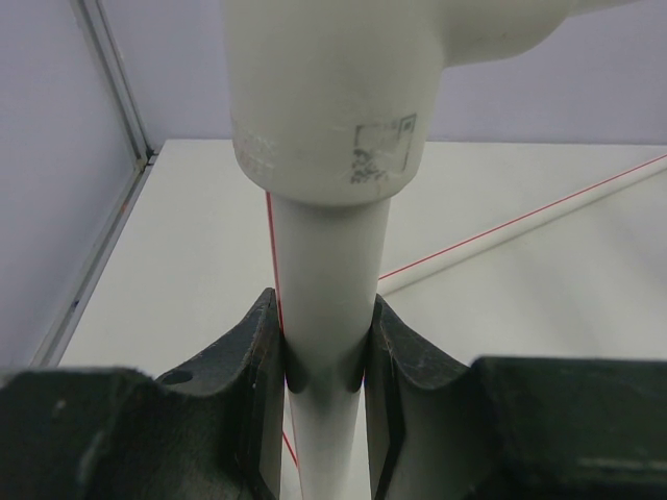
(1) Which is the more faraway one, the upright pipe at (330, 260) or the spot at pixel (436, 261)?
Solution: The spot at pixel (436, 261).
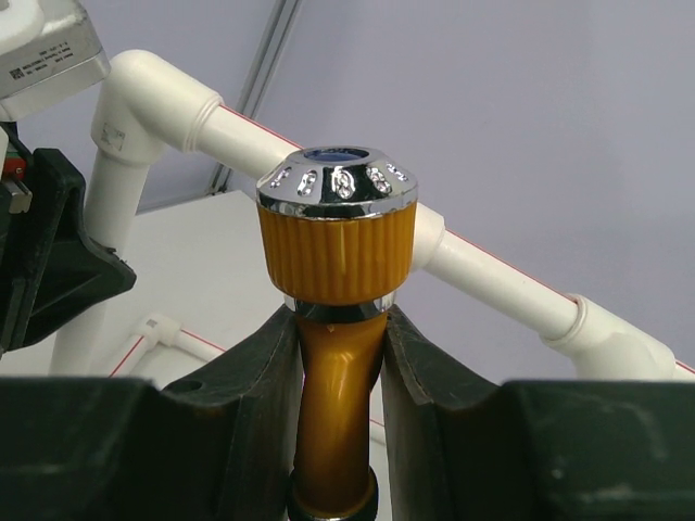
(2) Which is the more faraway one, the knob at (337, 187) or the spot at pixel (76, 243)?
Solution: The spot at pixel (76, 243).
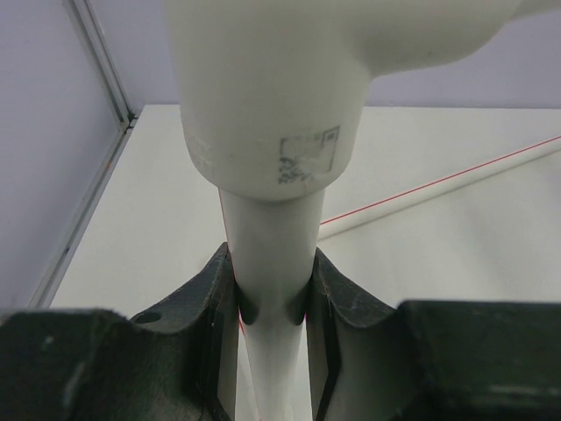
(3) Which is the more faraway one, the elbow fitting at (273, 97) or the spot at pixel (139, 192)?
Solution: The spot at pixel (139, 192).
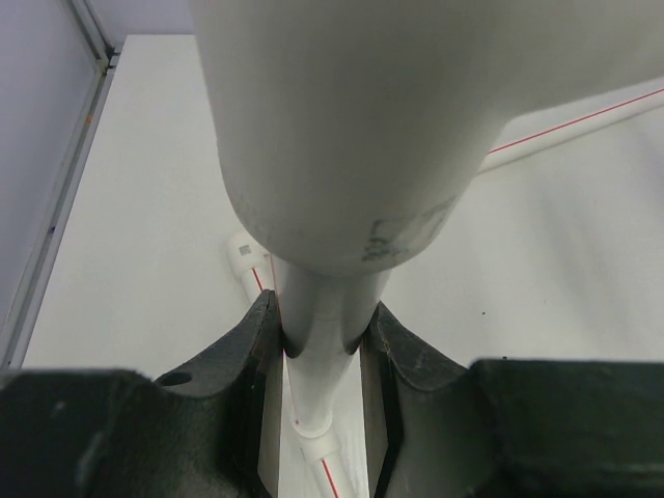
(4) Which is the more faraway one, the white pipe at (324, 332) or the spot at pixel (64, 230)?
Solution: The spot at pixel (64, 230).
